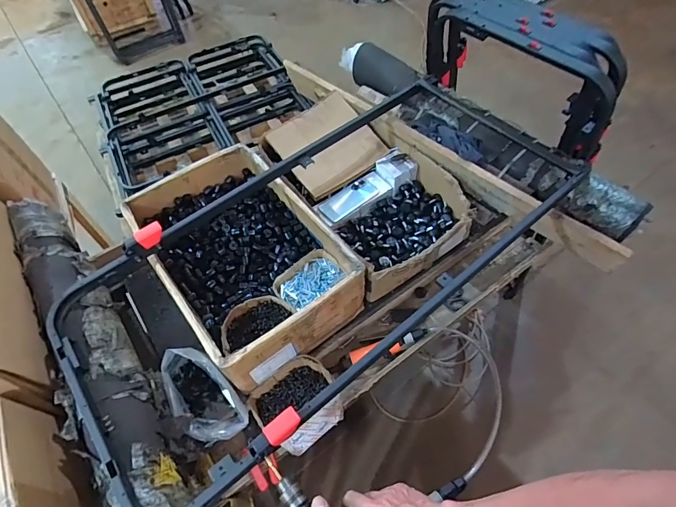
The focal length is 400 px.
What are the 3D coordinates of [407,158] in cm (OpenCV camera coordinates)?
(19.2, -26.5, 111.6)

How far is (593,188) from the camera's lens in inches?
37.24

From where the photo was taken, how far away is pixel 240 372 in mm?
775

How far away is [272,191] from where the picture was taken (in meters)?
1.075

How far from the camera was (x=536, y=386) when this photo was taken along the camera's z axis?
149.9 cm

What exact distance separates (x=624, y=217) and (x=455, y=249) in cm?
38.4

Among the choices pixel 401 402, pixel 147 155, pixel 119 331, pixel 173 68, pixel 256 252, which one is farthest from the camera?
pixel 173 68

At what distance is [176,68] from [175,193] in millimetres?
1841

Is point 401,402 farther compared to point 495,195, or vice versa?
point 401,402

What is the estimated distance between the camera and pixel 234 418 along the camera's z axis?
2.731ft

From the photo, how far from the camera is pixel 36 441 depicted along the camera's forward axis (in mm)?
674

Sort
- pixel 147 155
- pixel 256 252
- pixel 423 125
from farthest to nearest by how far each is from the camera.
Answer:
1. pixel 147 155
2. pixel 423 125
3. pixel 256 252

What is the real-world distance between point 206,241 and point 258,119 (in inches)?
63.85

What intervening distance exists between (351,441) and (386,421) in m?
0.144

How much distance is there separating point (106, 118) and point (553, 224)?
2.363 metres

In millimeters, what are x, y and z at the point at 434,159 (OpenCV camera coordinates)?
(260, -255, 1085)

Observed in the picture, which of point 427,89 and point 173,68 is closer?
point 427,89

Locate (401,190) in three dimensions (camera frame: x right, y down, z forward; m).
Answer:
(0.178, -0.175, 1.121)

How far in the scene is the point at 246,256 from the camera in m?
1.010

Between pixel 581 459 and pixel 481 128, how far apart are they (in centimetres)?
121.8

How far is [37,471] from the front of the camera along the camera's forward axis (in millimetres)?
645

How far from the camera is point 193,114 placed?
2.304 m

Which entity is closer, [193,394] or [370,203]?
[193,394]
